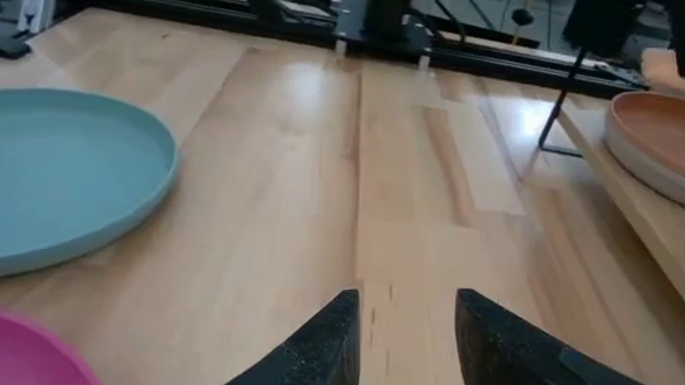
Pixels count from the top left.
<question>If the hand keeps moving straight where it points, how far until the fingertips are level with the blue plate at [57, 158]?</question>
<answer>0.19 meters</answer>
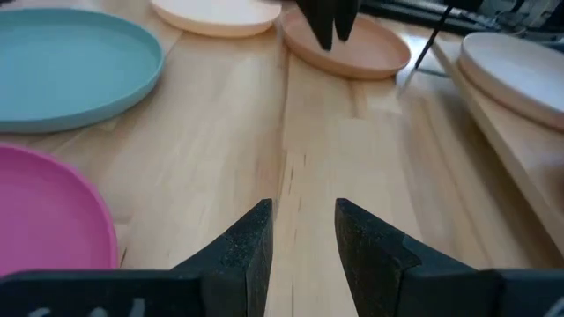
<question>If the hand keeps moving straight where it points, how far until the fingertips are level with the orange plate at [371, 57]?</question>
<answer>0.33 meters</answer>
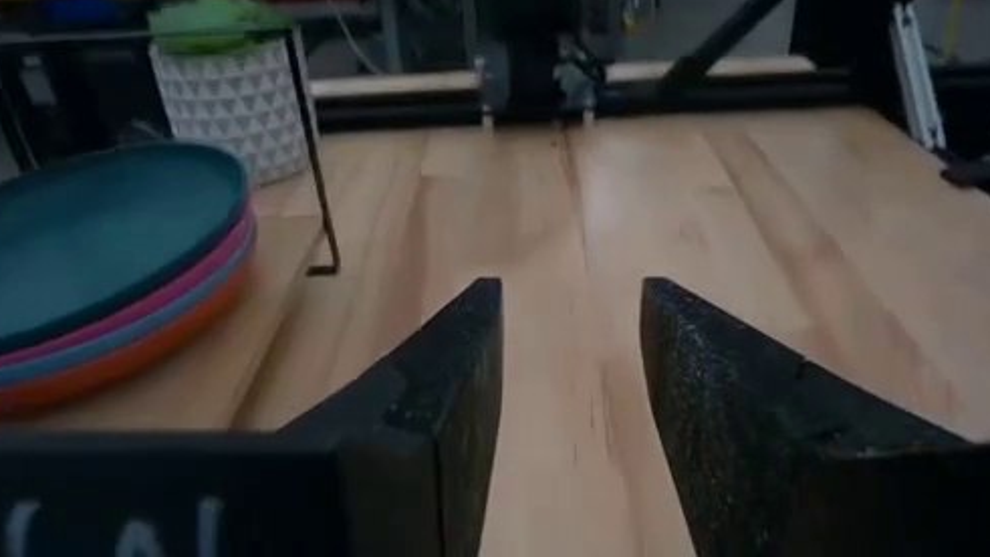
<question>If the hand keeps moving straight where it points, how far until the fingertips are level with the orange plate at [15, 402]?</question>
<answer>0.14 meters</answer>
